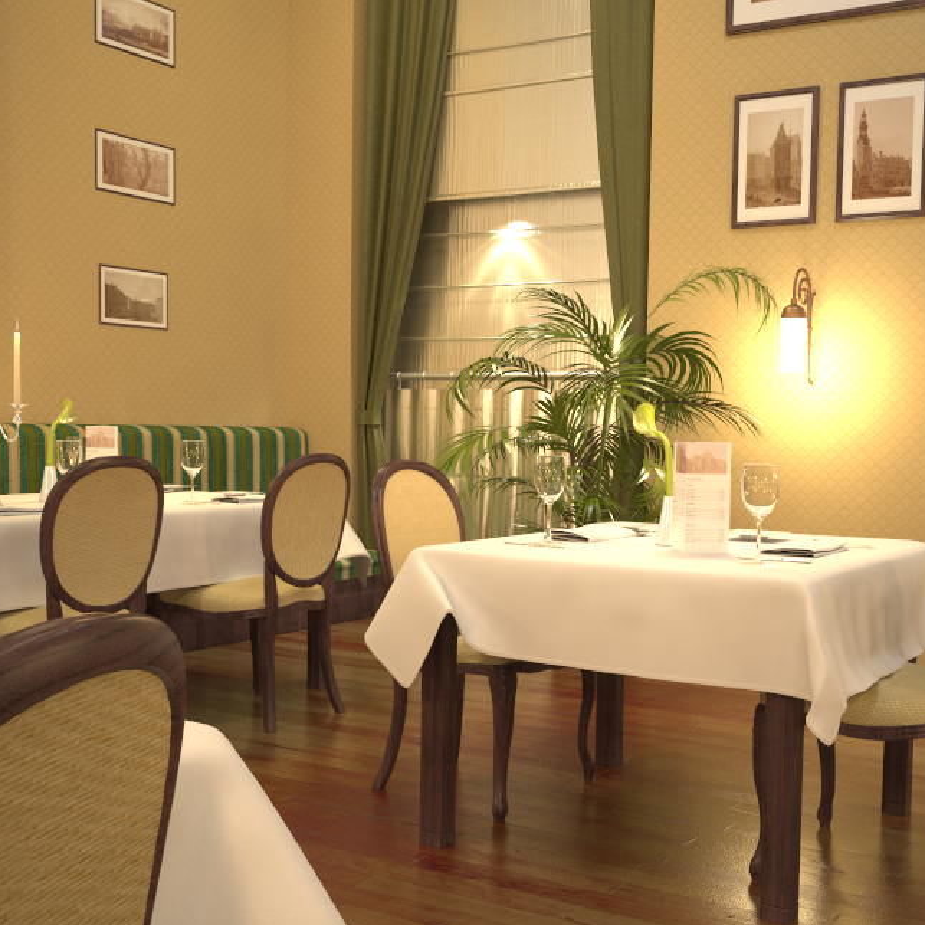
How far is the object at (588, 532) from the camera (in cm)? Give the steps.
Endpoints: (550, 535), (635, 531)
Real size ~ 23.3 cm
Size in pixels = sqrt((635 - 550)**2 + (535 - 531)**2) = 85 px
Focal length ~ 1280 px
Distance = focal length * real size / size in pixels = 1280 * 23.3 / 85 = 350.9 cm
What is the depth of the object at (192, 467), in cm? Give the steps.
Endpoints: (192, 440), (192, 503)
Real size ~ 22.7 cm
Size in pixels = 503 - 440 = 63 px
Distance = focal length * real size / size in pixels = 1280 * 22.7 / 63 = 461.2 cm
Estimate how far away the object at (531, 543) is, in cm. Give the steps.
Endpoints: (503, 539), (566, 543)
Real size ~ 16.1 cm
Size in pixels = sqrt((566 - 503)**2 + (543 - 539)**2) = 63 px
Distance = focal length * real size / size in pixels = 1280 * 16.1 / 63 = 327.1 cm
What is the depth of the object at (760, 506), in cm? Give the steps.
Endpoints: (760, 463), (760, 564)
Real size ~ 23.0 cm
Size in pixels = 564 - 463 = 101 px
Distance = focal length * real size / size in pixels = 1280 * 23.0 / 101 = 291.5 cm
